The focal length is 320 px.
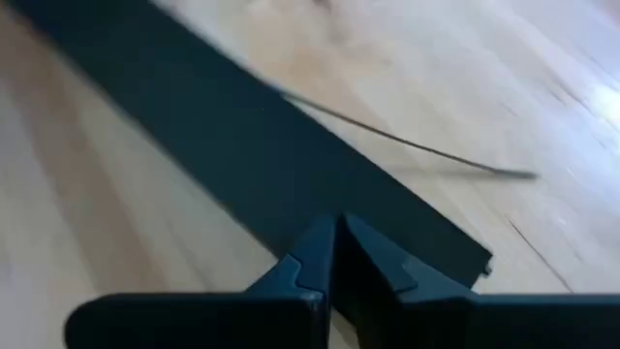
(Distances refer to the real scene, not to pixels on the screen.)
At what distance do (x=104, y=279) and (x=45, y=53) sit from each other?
15.5 centimetres

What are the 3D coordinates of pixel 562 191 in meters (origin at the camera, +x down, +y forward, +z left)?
(0.009, 0.178, -0.144)

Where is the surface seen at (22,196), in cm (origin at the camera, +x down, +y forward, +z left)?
(1.2, 17.2, 15.9)

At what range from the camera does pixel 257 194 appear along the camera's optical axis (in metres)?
0.139

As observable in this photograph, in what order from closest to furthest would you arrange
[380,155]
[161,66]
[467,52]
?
[161,66], [380,155], [467,52]

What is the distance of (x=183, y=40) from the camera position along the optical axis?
16.1cm

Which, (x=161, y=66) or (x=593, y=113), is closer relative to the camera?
(x=161, y=66)

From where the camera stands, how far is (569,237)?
0.557 ft

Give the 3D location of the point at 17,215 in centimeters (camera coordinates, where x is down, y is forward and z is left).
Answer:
(2.2, 16.8, 15.8)

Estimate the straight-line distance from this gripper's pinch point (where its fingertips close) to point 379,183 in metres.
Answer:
0.043

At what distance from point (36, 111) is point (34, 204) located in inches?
2.34

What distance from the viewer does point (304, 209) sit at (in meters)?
0.137

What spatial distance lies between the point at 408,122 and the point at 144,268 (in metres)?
0.168

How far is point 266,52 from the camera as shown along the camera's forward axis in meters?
0.205

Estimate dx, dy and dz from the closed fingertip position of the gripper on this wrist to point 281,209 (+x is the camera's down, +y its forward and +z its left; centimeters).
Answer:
(-0.3, 2.8, 2.3)

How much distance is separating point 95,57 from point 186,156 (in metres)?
0.076

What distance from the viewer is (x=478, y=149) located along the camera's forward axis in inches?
7.30

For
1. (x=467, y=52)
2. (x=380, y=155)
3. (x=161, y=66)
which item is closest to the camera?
(x=161, y=66)

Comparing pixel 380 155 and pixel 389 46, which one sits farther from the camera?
pixel 389 46

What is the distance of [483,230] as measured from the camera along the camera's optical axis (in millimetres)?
170

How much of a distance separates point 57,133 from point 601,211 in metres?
0.316

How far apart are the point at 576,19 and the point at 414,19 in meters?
0.115

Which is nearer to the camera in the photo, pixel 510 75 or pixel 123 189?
pixel 123 189

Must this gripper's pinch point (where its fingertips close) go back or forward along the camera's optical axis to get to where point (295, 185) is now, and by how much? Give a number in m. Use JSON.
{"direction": "forward", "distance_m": 0.031}

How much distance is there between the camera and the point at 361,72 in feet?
0.661

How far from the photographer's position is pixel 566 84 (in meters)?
0.201

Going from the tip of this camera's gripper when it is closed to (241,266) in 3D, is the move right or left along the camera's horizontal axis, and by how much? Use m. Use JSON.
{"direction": "left", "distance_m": 0.046}
